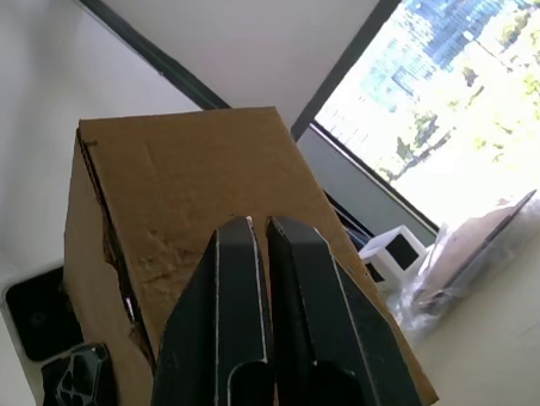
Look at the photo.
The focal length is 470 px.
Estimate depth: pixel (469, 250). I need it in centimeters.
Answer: 56.7 centimeters
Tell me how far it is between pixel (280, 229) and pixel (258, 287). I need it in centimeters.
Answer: 2.0 centimeters
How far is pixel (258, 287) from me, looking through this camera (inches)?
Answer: 2.8 inches
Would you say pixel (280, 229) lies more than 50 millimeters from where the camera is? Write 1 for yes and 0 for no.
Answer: 1
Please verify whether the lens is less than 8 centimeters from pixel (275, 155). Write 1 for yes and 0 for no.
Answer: 0
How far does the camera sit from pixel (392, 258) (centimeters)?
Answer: 68.9 centimeters
